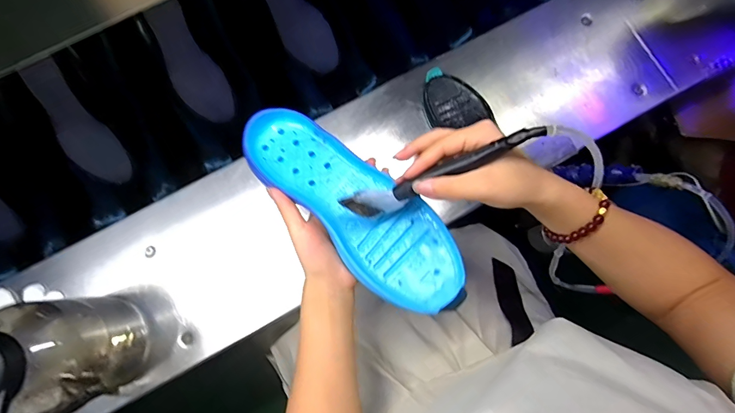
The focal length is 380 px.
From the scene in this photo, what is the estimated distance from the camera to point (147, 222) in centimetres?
54.9

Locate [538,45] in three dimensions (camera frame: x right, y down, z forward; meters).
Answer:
(0.277, -0.261, 0.619)

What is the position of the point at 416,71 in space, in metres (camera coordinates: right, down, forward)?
(0.076, -0.210, 0.594)

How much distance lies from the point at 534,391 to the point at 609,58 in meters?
0.606

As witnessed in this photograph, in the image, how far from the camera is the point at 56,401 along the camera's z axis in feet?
1.337

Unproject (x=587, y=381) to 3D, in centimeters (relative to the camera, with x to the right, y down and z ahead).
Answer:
(14.1, 11.3, 24.6)

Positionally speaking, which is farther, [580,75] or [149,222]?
[580,75]

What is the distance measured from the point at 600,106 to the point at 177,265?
696mm

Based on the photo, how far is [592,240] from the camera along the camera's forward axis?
0.331 meters

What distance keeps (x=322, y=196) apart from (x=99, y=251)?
0.380 m

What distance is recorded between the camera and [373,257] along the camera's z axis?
1.203 feet

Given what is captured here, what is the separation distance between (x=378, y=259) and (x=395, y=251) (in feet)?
0.060

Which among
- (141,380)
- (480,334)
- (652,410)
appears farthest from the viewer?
(141,380)

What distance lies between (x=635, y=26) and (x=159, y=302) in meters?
0.875

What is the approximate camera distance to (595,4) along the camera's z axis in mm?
640

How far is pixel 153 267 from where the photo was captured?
1.790ft

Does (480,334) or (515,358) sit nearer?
(515,358)

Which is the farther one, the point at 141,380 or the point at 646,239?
the point at 141,380

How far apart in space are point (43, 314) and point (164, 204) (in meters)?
0.196

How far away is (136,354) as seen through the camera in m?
0.498

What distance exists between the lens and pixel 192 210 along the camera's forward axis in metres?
0.555

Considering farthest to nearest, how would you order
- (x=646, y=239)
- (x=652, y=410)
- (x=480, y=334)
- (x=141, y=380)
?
(x=141, y=380), (x=480, y=334), (x=646, y=239), (x=652, y=410)

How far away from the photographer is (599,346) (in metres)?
0.276
